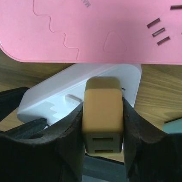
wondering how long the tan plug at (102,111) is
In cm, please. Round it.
6 centimetres
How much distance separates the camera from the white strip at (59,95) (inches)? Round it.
6 inches
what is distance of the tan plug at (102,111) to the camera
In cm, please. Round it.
11 centimetres
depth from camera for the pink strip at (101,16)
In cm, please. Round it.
9 centimetres
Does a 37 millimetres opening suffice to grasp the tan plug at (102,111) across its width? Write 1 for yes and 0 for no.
1
